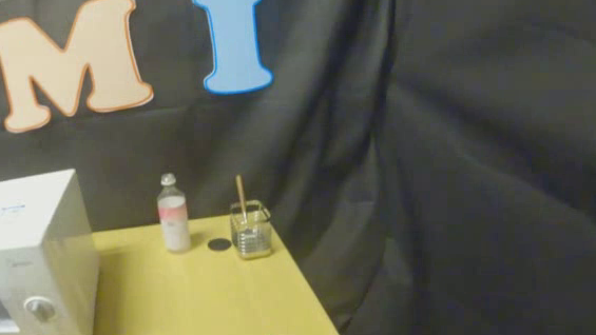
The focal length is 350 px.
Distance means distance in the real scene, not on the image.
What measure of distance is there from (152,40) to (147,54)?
0.128 ft

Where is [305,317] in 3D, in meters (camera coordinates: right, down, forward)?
(0.029, 0.286, 0.533)

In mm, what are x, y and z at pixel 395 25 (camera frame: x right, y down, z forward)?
(297, -429, 820)

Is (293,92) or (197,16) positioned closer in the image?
(197,16)

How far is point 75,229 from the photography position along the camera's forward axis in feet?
1.591

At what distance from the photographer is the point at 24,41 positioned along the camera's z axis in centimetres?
53.3

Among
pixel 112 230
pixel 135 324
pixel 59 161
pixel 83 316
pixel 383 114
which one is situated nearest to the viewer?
pixel 83 316

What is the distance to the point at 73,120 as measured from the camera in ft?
2.128

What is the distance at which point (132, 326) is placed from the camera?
0.467 meters

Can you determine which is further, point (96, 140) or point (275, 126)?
point (275, 126)

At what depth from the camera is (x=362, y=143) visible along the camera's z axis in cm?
94.0

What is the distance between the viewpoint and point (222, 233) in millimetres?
808

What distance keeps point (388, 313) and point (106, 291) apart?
0.843m

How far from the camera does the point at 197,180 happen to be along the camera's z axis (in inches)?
32.58

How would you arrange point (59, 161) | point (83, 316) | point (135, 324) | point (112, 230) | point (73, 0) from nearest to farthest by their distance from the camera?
point (83, 316)
point (135, 324)
point (73, 0)
point (59, 161)
point (112, 230)

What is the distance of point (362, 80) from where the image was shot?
868mm

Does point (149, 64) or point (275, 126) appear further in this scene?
point (275, 126)

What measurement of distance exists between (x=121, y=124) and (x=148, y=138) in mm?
74

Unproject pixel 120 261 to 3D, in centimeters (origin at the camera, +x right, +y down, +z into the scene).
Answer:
(-38.8, 24.0, 65.0)

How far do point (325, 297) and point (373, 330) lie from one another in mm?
227

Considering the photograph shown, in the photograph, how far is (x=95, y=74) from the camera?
636 millimetres

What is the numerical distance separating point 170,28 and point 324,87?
0.400 metres

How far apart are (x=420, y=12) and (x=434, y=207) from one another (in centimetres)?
54.0
